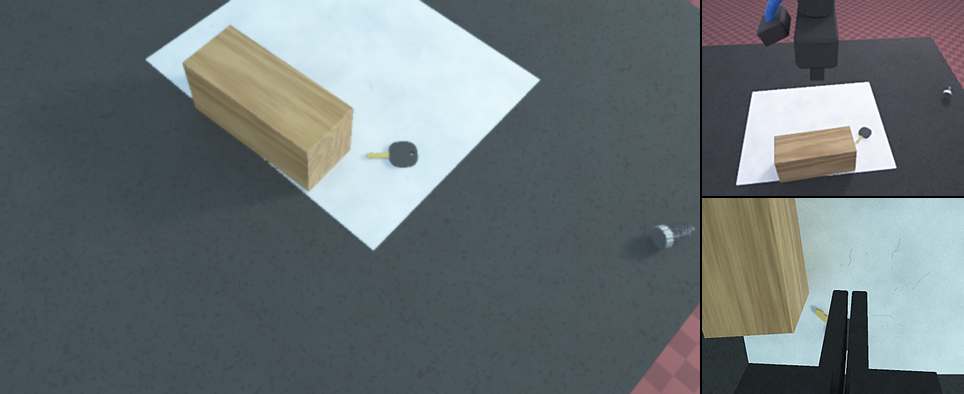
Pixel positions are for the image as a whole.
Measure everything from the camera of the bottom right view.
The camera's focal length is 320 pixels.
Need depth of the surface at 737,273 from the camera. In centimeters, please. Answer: 18.5
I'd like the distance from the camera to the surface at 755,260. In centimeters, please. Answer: 18.1
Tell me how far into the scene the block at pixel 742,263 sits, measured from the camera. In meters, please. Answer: 0.182
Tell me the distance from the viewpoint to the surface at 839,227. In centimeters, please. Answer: 23.1
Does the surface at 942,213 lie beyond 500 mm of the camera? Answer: no
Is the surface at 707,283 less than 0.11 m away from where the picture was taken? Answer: no
